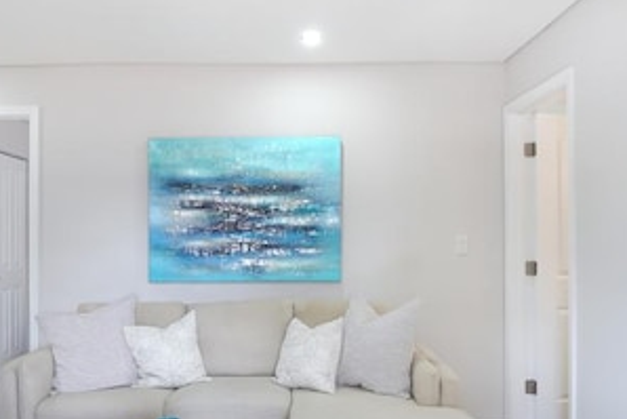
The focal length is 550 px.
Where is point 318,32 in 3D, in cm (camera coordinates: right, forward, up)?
(2, 314, 95)

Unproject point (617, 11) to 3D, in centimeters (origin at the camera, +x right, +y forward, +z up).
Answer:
(128, 253, 82)

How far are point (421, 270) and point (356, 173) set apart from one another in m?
0.75

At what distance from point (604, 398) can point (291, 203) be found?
6.51 ft

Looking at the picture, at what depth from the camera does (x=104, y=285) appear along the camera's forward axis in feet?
11.3

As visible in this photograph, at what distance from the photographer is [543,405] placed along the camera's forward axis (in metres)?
3.42

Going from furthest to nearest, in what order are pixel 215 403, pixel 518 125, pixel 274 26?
pixel 518 125 → pixel 274 26 → pixel 215 403

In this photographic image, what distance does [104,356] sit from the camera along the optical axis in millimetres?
2776

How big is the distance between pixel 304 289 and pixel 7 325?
2867 millimetres

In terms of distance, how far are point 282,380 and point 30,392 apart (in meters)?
1.26

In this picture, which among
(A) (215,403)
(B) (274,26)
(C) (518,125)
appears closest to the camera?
(A) (215,403)

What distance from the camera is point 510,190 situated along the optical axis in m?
3.54

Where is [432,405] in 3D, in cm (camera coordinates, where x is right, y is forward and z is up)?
(56, 259, -95)

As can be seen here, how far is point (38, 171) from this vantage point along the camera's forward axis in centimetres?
347

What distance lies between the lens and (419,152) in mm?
3630

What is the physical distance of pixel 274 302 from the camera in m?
3.22

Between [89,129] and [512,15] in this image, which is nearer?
[512,15]

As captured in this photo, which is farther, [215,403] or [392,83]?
[392,83]

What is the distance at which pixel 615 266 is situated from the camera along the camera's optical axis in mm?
2438

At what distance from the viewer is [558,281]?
353 cm

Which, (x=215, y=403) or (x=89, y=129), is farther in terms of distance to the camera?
(x=89, y=129)

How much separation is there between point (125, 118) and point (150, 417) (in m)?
1.94

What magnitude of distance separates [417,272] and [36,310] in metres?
2.45
